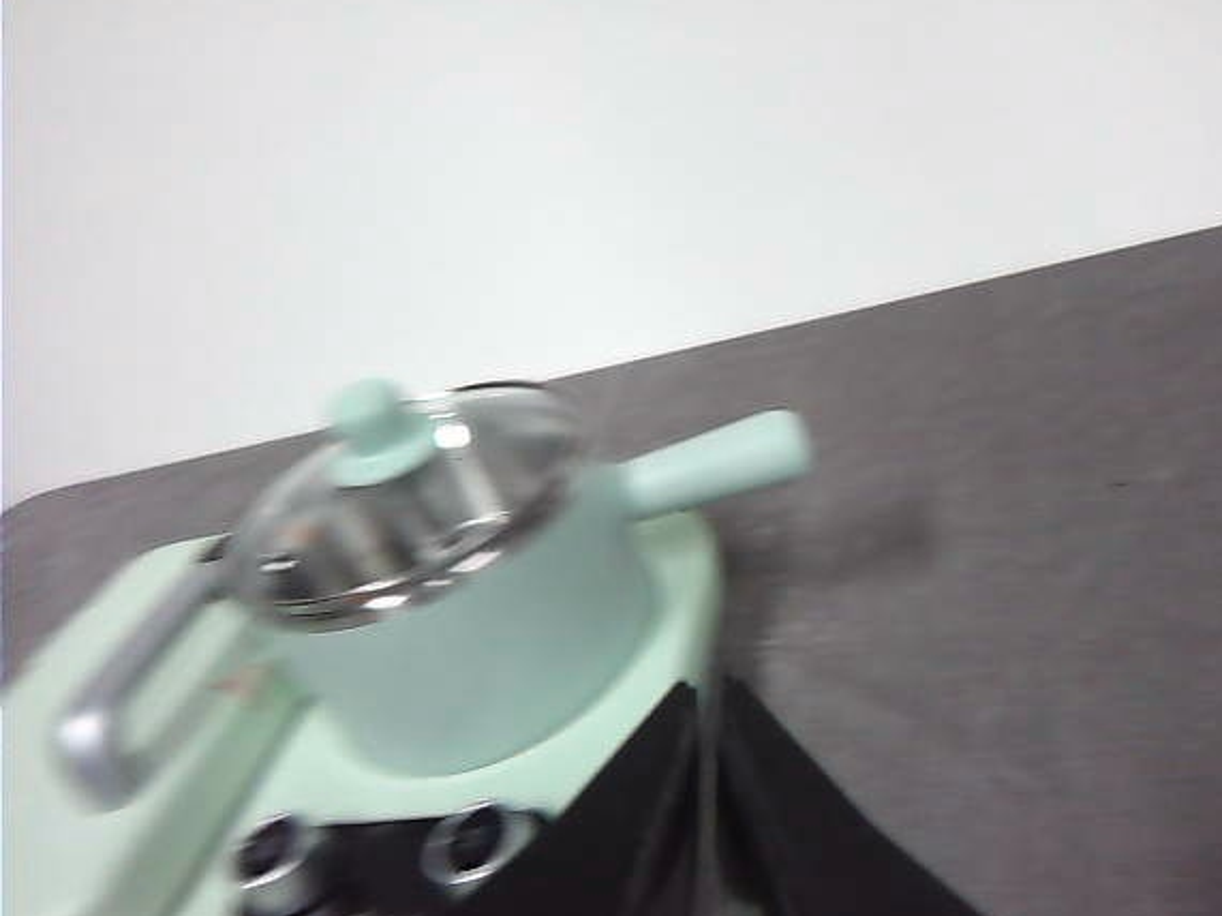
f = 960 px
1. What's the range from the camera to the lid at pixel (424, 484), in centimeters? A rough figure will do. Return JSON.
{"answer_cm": 38}
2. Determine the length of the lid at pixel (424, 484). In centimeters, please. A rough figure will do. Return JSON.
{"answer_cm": 15}
